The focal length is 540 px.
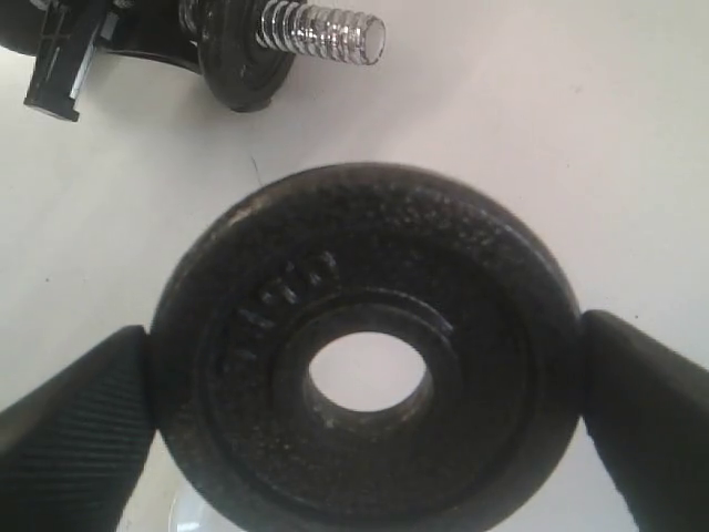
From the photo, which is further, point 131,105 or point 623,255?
point 131,105

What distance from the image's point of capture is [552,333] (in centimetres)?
9.7

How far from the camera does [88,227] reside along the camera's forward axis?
1.125 ft

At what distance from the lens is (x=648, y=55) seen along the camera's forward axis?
300mm

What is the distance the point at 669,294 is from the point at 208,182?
25.6cm

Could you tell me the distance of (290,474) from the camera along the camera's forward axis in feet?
0.230

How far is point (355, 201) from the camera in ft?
0.301

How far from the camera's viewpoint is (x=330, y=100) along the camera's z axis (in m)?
0.337

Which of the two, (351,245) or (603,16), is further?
(603,16)

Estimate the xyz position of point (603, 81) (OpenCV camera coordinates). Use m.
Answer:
(0.137, -0.089, 0.302)

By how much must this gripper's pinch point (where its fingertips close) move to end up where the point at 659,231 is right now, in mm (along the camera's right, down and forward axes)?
(151, -38, 150)

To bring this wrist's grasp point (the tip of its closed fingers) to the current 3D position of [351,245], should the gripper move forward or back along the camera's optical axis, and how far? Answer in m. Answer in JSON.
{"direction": "back", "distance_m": 0.027}

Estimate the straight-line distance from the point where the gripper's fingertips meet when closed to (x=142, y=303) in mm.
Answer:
237

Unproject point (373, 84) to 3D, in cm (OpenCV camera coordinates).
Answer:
(1.3, -9.7, 33.3)

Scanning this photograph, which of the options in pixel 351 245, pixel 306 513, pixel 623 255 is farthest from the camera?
pixel 623 255

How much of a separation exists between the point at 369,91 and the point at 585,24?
129 mm

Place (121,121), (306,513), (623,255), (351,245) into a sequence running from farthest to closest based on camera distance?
1. (121,121)
2. (623,255)
3. (351,245)
4. (306,513)

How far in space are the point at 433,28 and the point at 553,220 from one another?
142 mm

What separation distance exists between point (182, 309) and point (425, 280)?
43 millimetres

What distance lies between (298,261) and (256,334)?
16 millimetres

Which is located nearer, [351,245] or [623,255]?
[351,245]

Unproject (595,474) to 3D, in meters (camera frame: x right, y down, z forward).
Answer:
(0.107, 0.102, 0.243)

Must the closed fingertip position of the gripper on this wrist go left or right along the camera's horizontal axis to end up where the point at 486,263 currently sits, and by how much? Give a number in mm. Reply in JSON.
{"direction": "right", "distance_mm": 23}

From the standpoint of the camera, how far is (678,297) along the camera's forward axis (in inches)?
10.18

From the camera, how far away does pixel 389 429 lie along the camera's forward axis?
0.274ft

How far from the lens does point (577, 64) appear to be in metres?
0.309

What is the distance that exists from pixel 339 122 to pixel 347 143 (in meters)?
0.016
